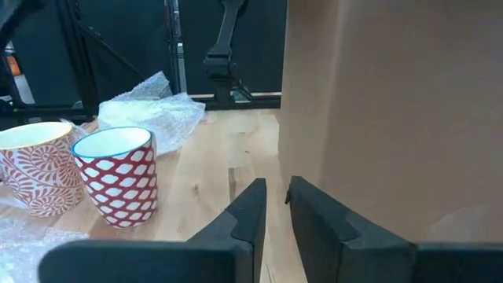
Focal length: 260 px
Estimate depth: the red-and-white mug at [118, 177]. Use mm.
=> ~276 mm
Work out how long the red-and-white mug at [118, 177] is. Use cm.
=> ~12.4 cm
